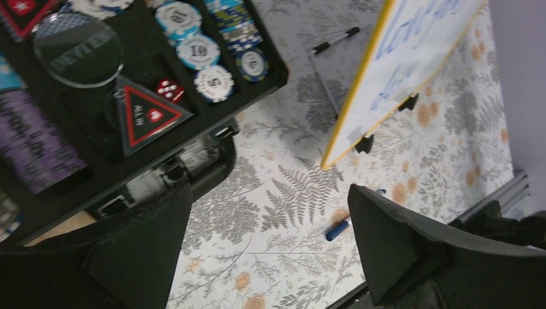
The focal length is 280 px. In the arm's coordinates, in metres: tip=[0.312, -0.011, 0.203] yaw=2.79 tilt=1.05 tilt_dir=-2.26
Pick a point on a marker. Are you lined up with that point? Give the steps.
Marker: pixel (338, 228)
Spot straight below the gripper: (188, 187)
Error right in the image ≈ 0.221 m
Error up in the image ≈ -0.064 m
Image right, in the arm's axes = (cos(yaw), sin(yaw)) = (cos(2.79), sin(2.79)) = (-0.939, 0.344)
Image up, in the arm's axes = (-sin(yaw), cos(yaw)) = (-0.344, -0.939)
Move = error right × image right + error up × image up = 0.221 × (-0.939, 0.344) + (-0.064) × (-0.344, -0.939) = (-0.186, 0.136) m
Goal = tip + move = (0.312, -0.011) + (-0.186, 0.136) = (0.126, 0.125) m
Length of the move = √((-0.186)² + 0.136²) = 0.230 m
Lined up (within 0.02 m)? 0.230 ≥ 0.02, so no
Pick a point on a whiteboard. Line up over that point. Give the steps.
Whiteboard: pixel (422, 26)
Spot straight below the gripper: (188, 187)
Error right in the image ≈ 0.183 m
Error up in the image ≈ 0.160 m
Image right, in the arm's axes = (cos(yaw), sin(yaw)) = (cos(2.79), sin(2.79)) = (-0.939, 0.344)
Image up, in the arm's axes = (-sin(yaw), cos(yaw)) = (-0.344, -0.939)
Move = error right × image right + error up × image up = 0.183 × (-0.939, 0.344) + 0.160 × (-0.344, -0.939) = (-0.227, -0.087) m
Goal = tip + move = (0.312, -0.011) + (-0.227, -0.087) = (0.085, -0.098) m
Length of the move = √((-0.227)² + (-0.087)²) = 0.243 m
Lined up to begin with (within 0.02 m)? 0.243 ≥ 0.02, so no
